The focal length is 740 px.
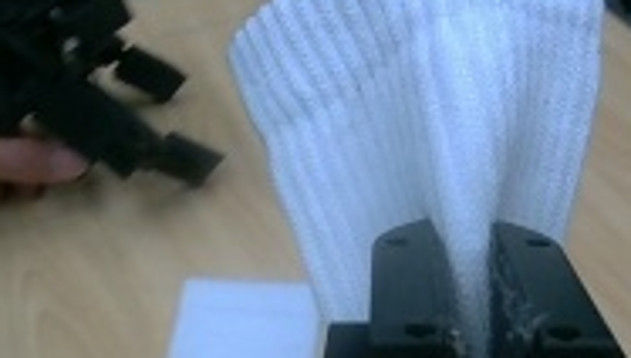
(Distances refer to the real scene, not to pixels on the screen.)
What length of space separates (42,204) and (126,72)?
95mm

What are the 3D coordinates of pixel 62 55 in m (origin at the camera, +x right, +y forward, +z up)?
(-0.122, 0.378, 0.059)

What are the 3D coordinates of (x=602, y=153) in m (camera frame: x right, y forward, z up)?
(0.190, 0.472, 0.017)

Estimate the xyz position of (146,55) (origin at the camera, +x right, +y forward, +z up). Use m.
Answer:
(-0.101, 0.471, 0.074)

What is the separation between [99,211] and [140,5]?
21.4 centimetres

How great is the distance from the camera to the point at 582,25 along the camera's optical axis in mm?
114

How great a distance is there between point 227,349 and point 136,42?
27.4cm

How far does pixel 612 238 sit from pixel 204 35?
32.0 cm

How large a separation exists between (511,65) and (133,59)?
1.271ft

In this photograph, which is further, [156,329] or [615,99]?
[615,99]

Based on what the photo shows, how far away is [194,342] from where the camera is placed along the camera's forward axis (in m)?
0.359

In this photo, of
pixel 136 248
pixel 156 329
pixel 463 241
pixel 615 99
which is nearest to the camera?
pixel 463 241

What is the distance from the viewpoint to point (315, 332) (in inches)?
14.25

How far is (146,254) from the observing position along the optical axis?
40.3cm

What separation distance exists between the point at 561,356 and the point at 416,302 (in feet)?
0.057

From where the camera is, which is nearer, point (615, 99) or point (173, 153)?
point (173, 153)

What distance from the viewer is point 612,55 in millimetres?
553

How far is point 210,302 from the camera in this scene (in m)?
0.377

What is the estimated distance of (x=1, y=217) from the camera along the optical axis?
0.419 metres

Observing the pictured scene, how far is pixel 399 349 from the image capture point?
0.073 meters

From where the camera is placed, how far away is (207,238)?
0.412 m

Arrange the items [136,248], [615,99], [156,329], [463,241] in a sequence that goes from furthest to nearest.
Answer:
[615,99] → [136,248] → [156,329] → [463,241]
